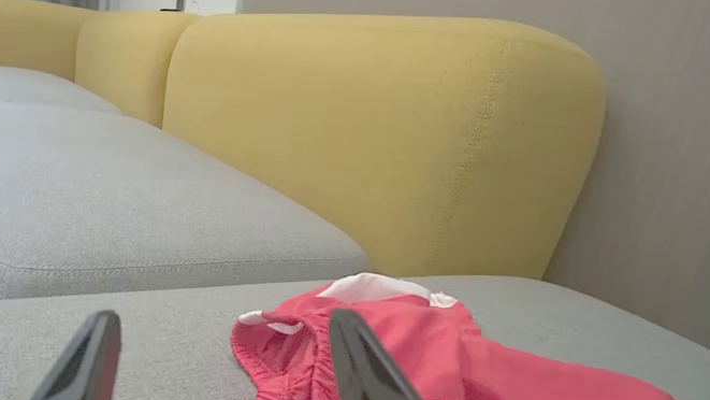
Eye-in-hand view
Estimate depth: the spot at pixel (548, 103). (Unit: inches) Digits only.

32.6

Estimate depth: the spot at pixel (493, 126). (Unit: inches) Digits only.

31.0

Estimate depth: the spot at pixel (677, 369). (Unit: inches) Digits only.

20.5

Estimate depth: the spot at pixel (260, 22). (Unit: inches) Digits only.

50.5

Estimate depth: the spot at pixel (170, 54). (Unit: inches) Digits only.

63.0

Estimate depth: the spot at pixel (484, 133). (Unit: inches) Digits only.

30.9

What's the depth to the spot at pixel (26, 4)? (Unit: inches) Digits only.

92.2

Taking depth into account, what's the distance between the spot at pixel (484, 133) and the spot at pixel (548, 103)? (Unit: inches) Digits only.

4.2

